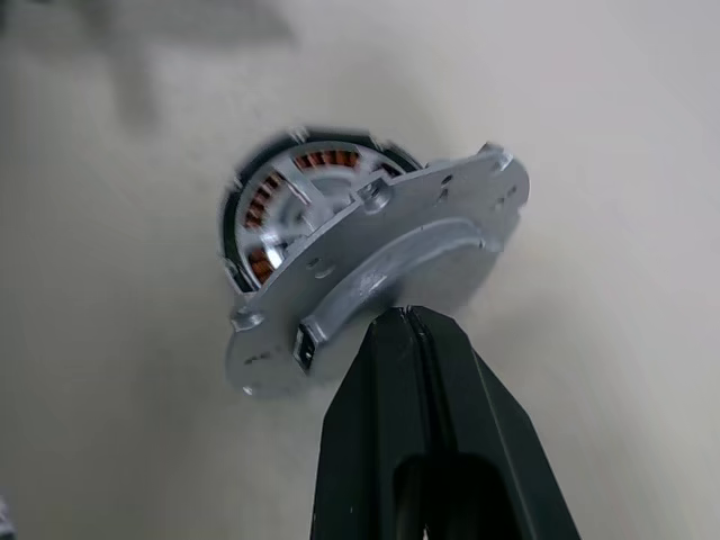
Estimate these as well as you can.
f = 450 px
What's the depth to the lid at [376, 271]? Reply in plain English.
The lid at [376, 271] is at a depth of 10 cm.
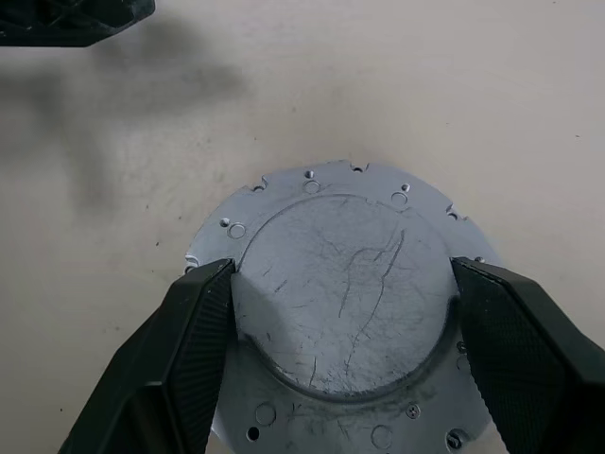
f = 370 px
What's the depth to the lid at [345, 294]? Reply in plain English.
The lid at [345, 294] is at a depth of 9 cm.
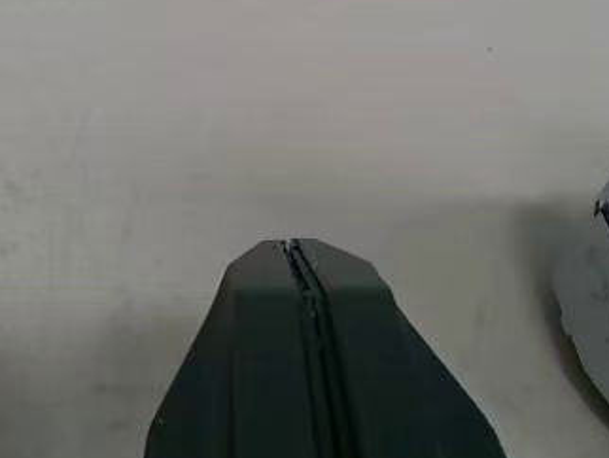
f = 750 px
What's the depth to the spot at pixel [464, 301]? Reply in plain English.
The spot at pixel [464, 301] is at a depth of 18 cm.
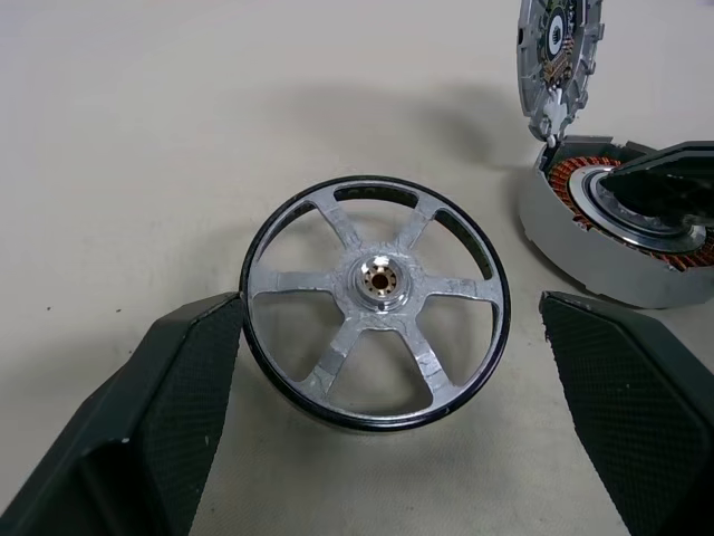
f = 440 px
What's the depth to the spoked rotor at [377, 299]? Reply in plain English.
The spoked rotor at [377, 299] is at a depth of 13 cm.
